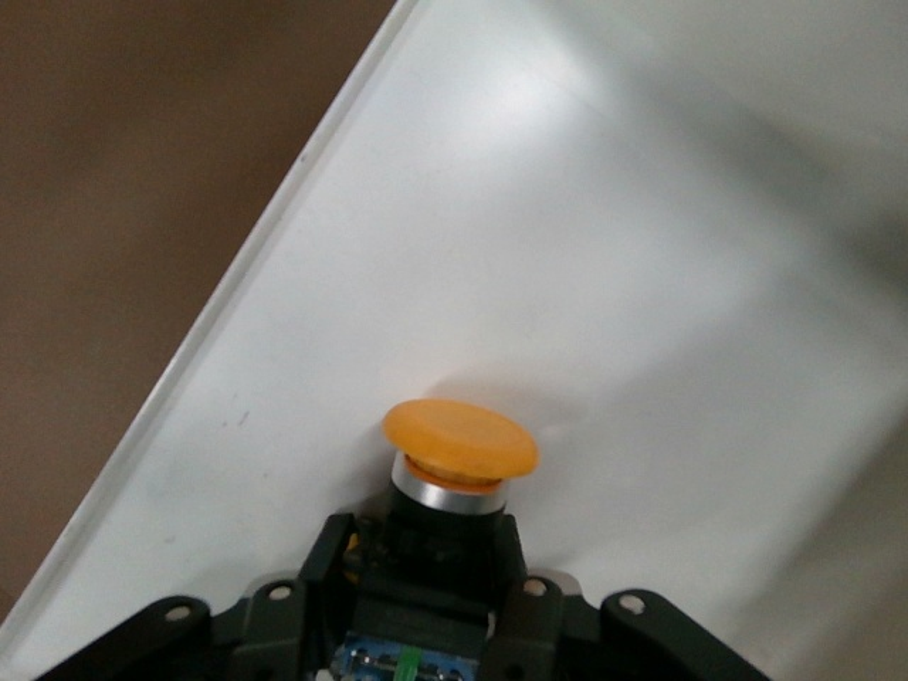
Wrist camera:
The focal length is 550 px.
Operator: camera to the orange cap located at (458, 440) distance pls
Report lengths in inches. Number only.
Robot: 5.1
